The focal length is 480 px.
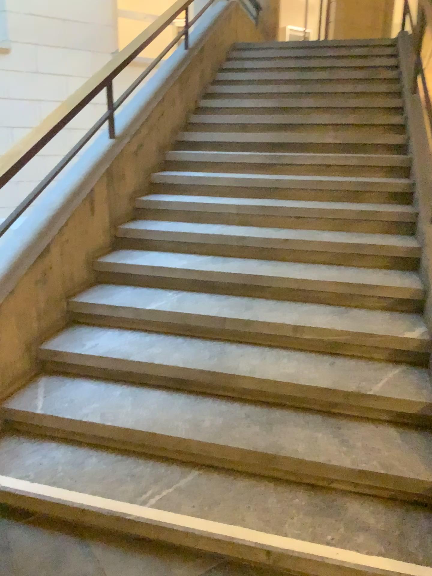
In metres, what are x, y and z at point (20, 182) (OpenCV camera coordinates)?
(-0.98, -0.50, 2.40)

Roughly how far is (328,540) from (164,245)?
2004 millimetres

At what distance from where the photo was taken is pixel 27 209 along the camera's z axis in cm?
261

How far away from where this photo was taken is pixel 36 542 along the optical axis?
5.99ft

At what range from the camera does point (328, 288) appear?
270 cm

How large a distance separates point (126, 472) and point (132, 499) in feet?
0.53

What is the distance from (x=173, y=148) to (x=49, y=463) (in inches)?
111

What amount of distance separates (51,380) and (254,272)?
1274 millimetres

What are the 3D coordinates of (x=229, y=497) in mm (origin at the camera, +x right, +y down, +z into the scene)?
(56, 839, 1870)

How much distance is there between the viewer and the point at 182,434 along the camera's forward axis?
204cm

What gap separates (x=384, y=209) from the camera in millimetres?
3211

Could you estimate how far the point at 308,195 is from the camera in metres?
3.46

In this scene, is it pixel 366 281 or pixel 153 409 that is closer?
pixel 153 409

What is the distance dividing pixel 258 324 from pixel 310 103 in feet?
9.46

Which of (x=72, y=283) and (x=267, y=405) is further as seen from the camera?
(x=72, y=283)

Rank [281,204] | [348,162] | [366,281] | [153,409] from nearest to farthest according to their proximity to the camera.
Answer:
[153,409] < [366,281] < [281,204] < [348,162]

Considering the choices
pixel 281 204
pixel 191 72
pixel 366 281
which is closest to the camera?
pixel 366 281

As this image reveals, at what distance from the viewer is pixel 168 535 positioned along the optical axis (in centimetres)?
179

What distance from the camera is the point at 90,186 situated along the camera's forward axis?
2.94 metres

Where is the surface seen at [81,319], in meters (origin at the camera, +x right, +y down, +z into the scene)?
(-0.78, 0.22, 2.78)

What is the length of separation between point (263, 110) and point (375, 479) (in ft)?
11.8

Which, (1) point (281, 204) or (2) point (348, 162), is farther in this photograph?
(2) point (348, 162)

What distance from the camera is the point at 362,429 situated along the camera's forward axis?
2.06 metres
